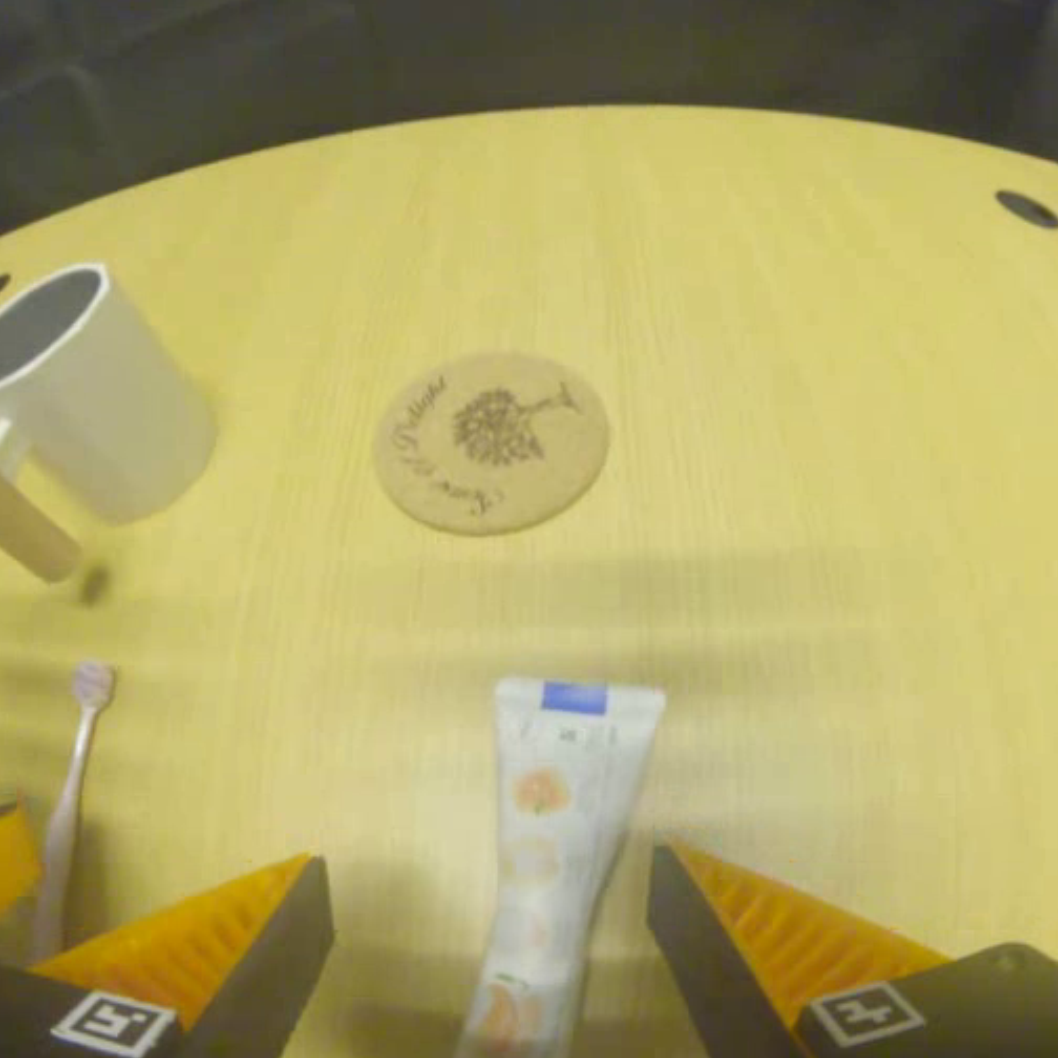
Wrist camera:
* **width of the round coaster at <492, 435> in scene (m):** 0.087
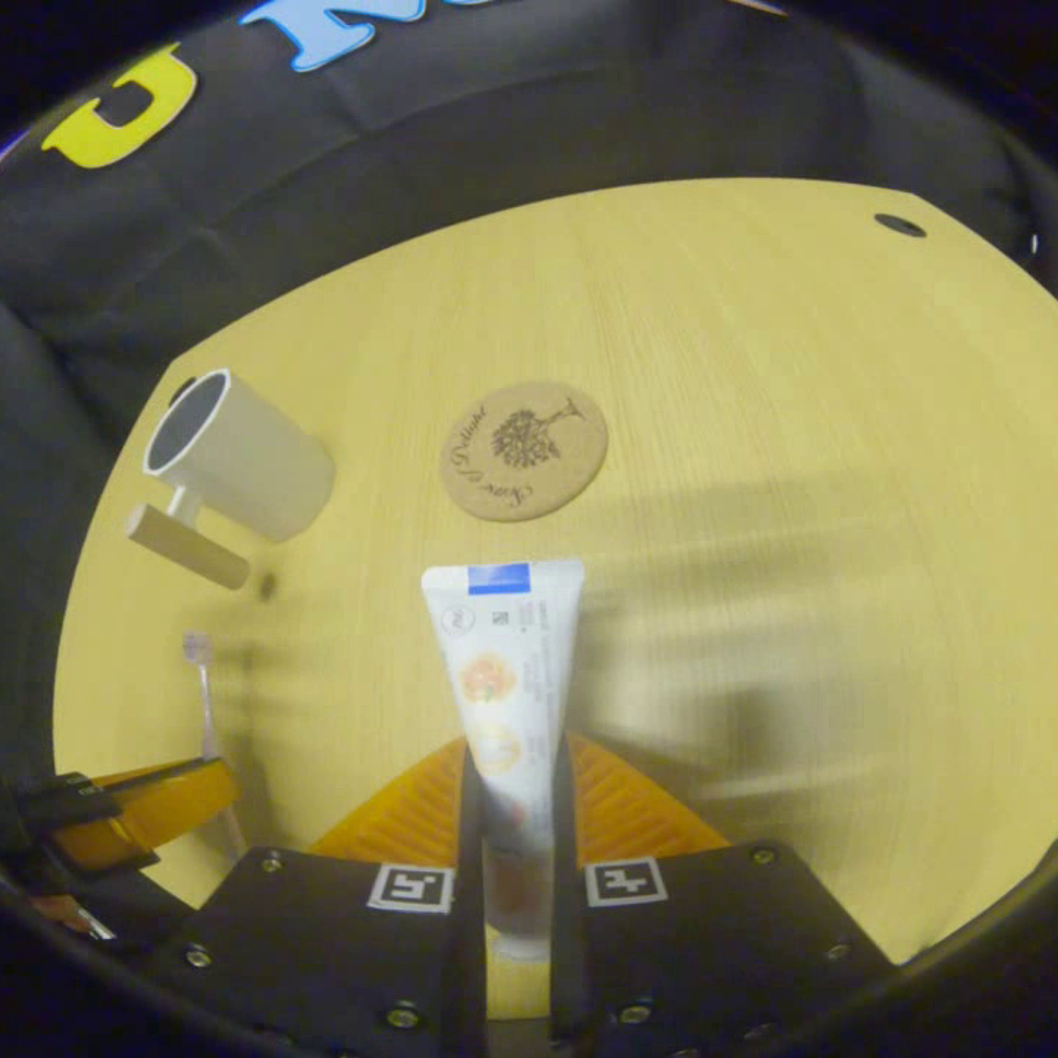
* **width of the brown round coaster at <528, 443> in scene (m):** 0.088
